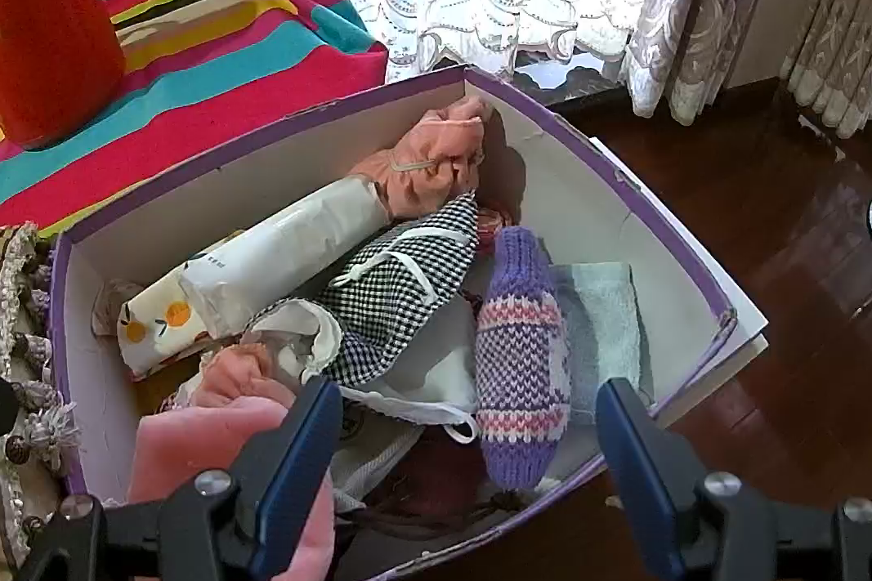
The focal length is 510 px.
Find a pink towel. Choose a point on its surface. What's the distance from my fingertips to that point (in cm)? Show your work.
Where the fingertips would meet: at (470, 393), depth: about 12.9 cm
Pink towel: at (432, 164), depth: about 28.7 cm
Ahead = object depth - fingertip depth = 28.7 - 12.9 = 15.8 cm
Right of the fingertips: about -2.1 cm
Down from the fingertips: about -8.8 cm
Total distance = sqrt(ahead^2 + right^2 + down^2) = sqrt(15.8^2 + (-2.1)^2 + (-8.8)^2) = 18.2 cm
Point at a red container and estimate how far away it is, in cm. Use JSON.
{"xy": [60, 32], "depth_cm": 26.2}
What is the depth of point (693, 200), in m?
1.17
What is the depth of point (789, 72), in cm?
129.9
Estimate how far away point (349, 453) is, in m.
0.23
